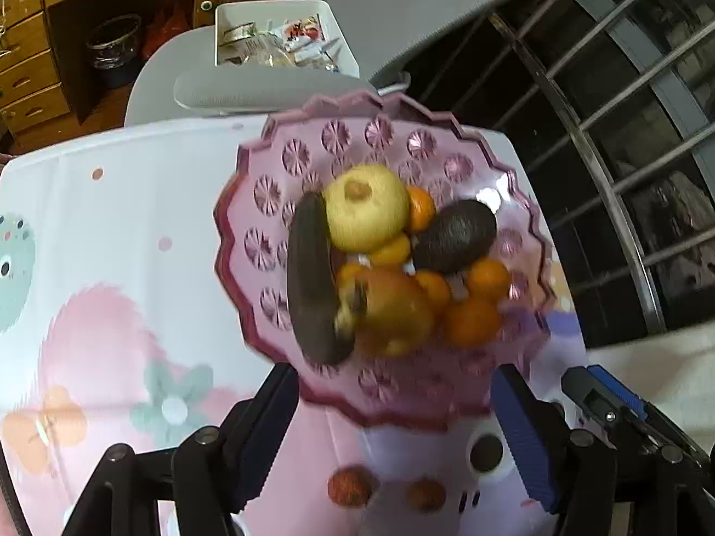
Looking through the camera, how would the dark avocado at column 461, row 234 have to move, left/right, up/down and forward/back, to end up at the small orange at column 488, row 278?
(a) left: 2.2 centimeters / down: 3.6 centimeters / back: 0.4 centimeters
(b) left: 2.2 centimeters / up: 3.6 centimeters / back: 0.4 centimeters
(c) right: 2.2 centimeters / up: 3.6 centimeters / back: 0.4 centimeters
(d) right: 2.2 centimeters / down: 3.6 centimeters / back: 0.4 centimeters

(d)

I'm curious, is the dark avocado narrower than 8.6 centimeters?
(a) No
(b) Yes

(b)

